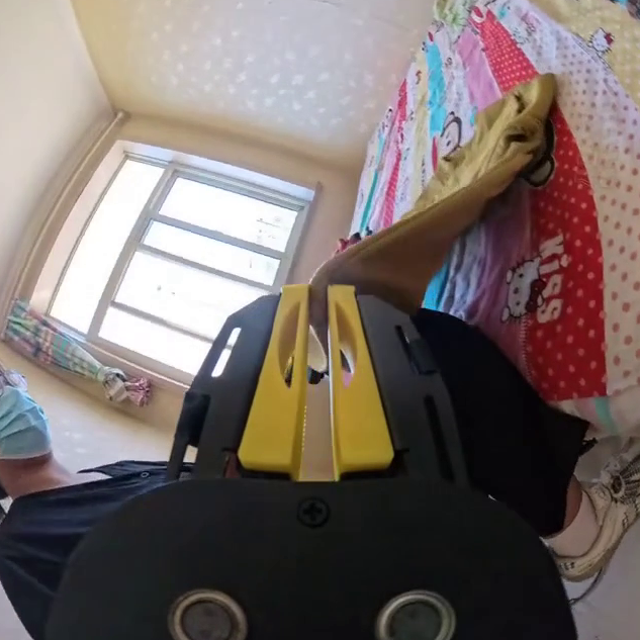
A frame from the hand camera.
Prompt: Measure the surface at (221, 119) to the surface at (174, 368), straight line. Roughly is fine.
Response: approximately 2.0 m

Prompt: How much distance separates the camera from the surface at (174, 368)? Roughly is fine.
Response: approximately 1.9 m

Prompt: Measure the straight-line distance from the surface at (372, 309) to the surface at (282, 75). Roughly is fine.
Response: approximately 2.1 m

Prompt: How much distance separates the camera from the surface at (372, 309)? Roughly is fine.
Response: approximately 0.1 m

Prompt: Need depth of the surface at (282, 75) from the camera. Roughly is fine.
Response: approximately 1.4 m

